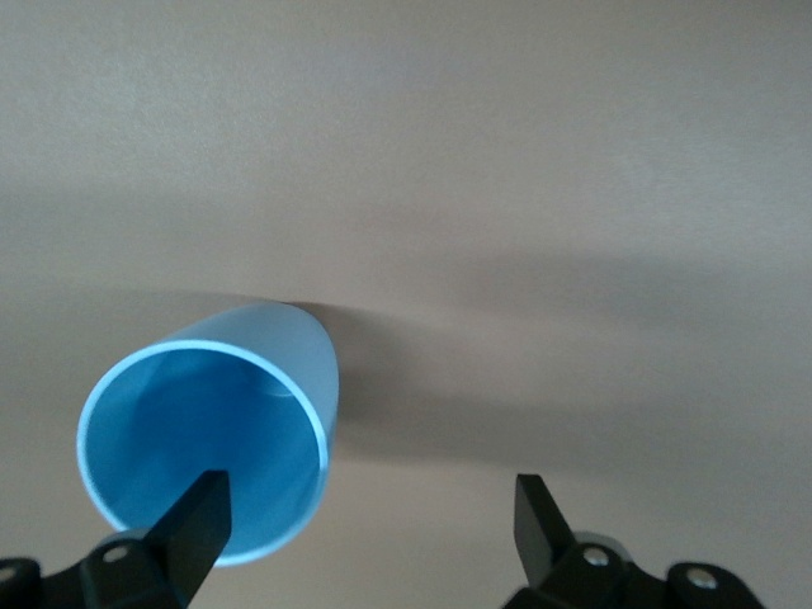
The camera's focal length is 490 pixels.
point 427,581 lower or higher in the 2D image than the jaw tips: Lower.
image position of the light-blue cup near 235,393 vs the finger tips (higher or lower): Higher.
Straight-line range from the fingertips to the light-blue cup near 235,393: 11.1 centimeters.
